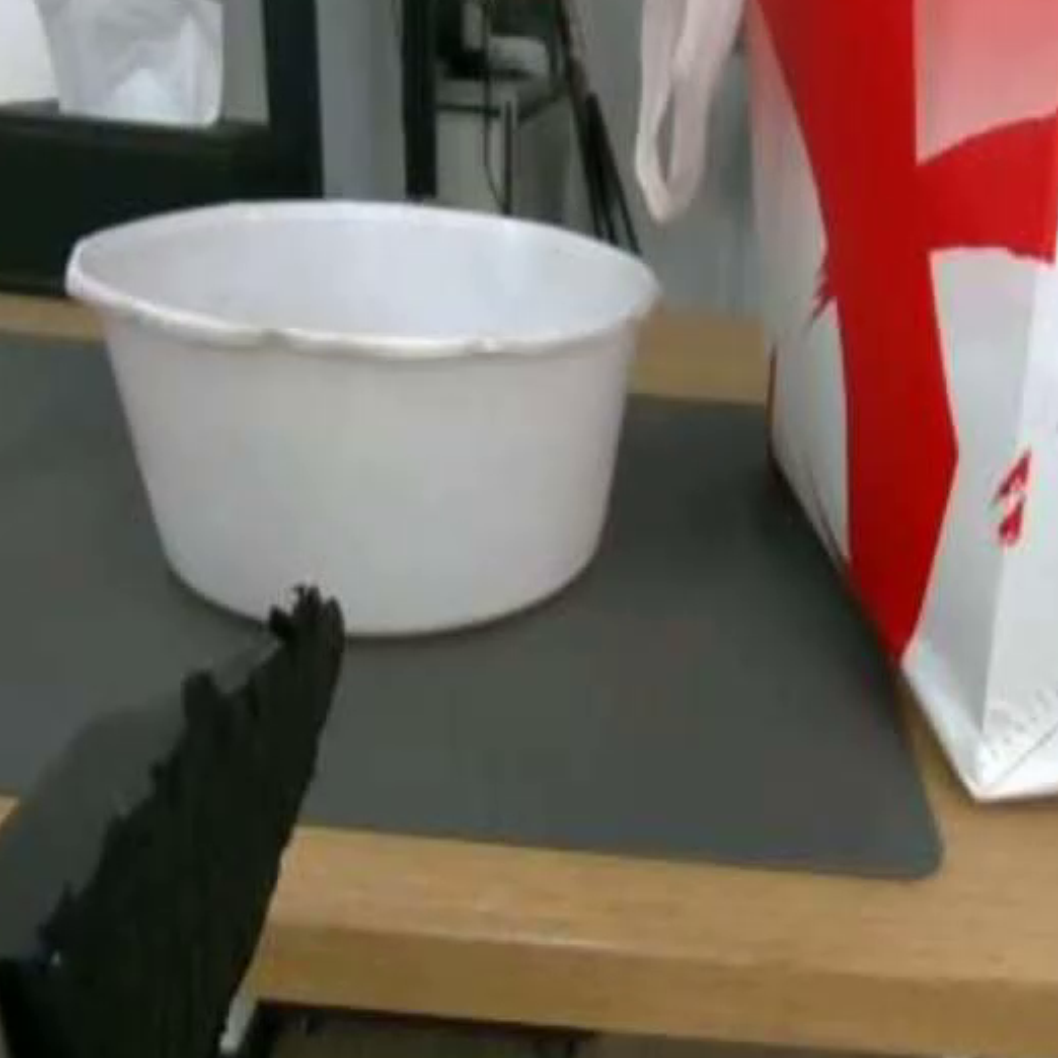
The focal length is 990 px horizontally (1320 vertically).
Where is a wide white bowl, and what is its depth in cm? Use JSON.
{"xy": [373, 396], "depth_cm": 32.6}
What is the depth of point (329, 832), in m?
0.293
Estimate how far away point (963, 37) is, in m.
0.277
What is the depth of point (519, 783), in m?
0.322
